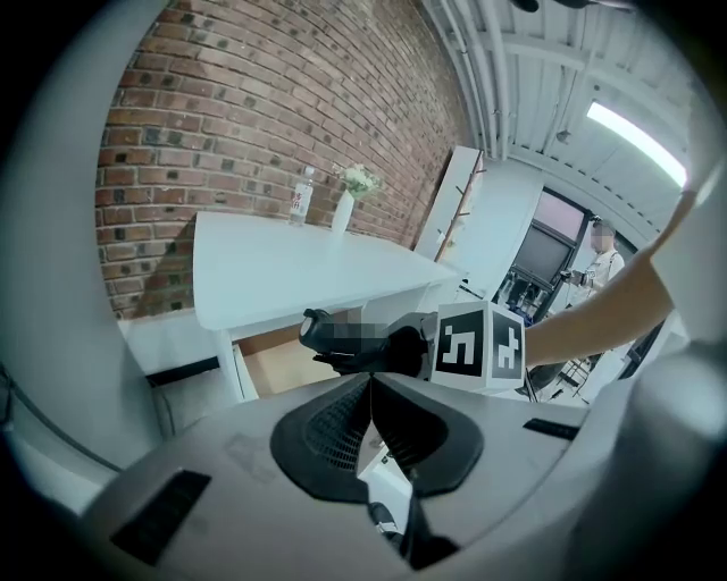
distance camera the surface at (253, 205)
Answer in cm. No need to be exact.
Answer:
Somewhere near 54 centimeters.
How much distance separates the camera from the bottle at (299, 194)? Answer in cm. No need to be exact.
Answer:
I'd estimate 54 centimeters.
Could you work out the distance between the surface at (482, 260) and the bottle at (299, 194)? Answer in cm. No need to be exact.
Answer:
Around 271 centimeters, point to point.
the depth at the surface at (458, 192)? Answer in cm. No need to be exact.
Answer:
Depth: 141 centimeters.
I'd like to know which is nearer the camera: the surface at (470, 166) or the surface at (347, 182).
Answer:
The surface at (347, 182) is closer.
